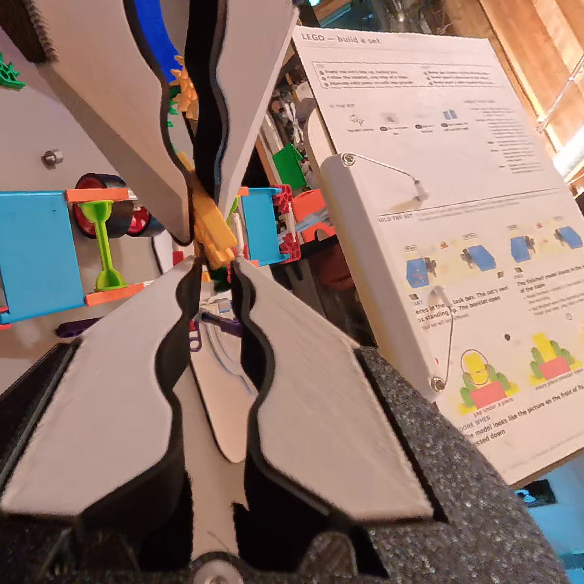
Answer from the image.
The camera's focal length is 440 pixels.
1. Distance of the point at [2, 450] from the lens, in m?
about 0.064 m
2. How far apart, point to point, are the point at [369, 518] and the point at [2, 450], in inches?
about 2.3 in
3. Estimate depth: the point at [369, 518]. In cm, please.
about 6.4 cm
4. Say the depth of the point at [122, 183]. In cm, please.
about 27.9 cm
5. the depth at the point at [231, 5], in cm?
about 10.0 cm
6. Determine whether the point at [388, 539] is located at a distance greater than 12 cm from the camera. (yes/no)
no
